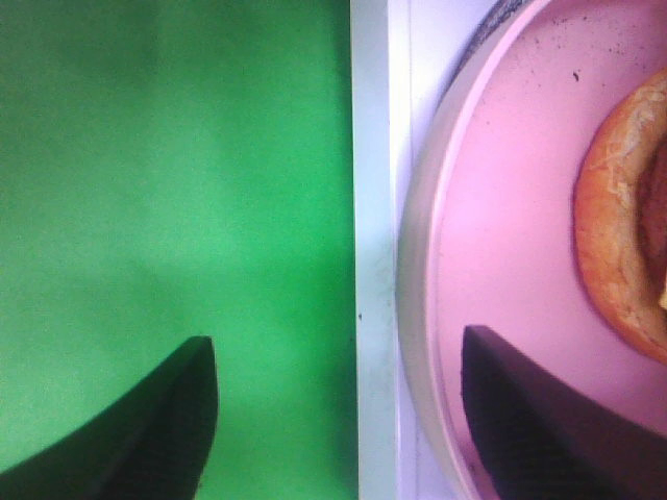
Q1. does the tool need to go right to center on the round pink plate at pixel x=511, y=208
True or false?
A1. true

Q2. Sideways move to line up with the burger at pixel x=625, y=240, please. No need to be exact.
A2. That's 10 cm to the right.

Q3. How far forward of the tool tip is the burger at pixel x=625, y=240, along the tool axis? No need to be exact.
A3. 7 cm along the approach axis.

